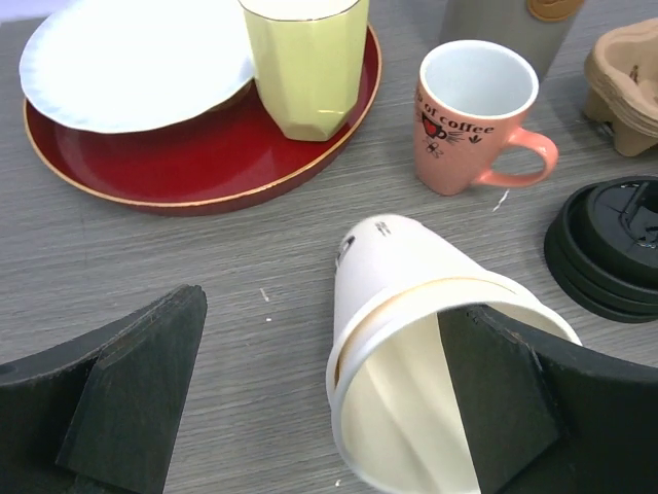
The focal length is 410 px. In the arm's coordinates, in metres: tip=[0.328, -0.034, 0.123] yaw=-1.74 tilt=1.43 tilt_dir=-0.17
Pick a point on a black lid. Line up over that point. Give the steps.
Black lid: pixel (601, 239)
Going straight down, the gripper lands at: (332, 374)
Gap right in the image ≈ 0.160 m
Gap up in the image ≈ 0.062 m
Image right, in the arm's axes = (cos(yaw), sin(yaw)) = (cos(-1.74), sin(-1.74)) = (-0.168, -0.986)
Image up, in the arm's axes = (-sin(yaw), cos(yaw)) = (0.986, -0.168)
Move = gap right × image right + gap up × image up = 0.160 × (-0.168, -0.986) + 0.062 × (0.986, -0.168) = (0.034, -0.168) m
Target = tip + move = (0.328, -0.034) + (0.034, -0.168) = (0.362, -0.202) m
Length of the move = √(0.034² + (-0.168)²) = 0.171 m
Already lined up (within 0.02 m)? 0.171 ≥ 0.02, so no
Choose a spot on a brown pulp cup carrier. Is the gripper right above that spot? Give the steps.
Brown pulp cup carrier: pixel (622, 61)
Going straight down, the gripper lands at: (332, 374)
Gap right in the image ≈ 0.234 m
Gap up in the image ≈ 0.225 m
Image right, in the arm's axes = (cos(yaw), sin(yaw)) = (cos(-1.74), sin(-1.74)) = (-0.168, -0.986)
Image up, in the arm's axes = (-sin(yaw), cos(yaw)) = (0.986, -0.168)
Move = gap right × image right + gap up × image up = 0.234 × (-0.168, -0.986) + 0.225 × (0.986, -0.168) = (0.183, -0.269) m
Target = tip + move = (0.328, -0.034) + (0.183, -0.269) = (0.511, -0.303) m
Length of the move = √(0.183² + (-0.269)²) = 0.325 m
Lined up (within 0.02 m)? 0.325 ≥ 0.02, so no
